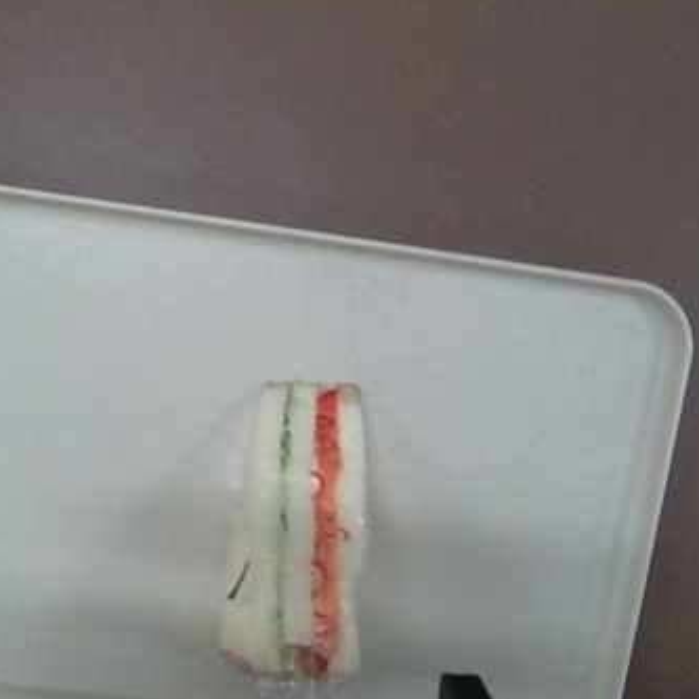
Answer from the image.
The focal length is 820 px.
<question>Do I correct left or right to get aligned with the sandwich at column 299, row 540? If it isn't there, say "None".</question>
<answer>Right.</answer>
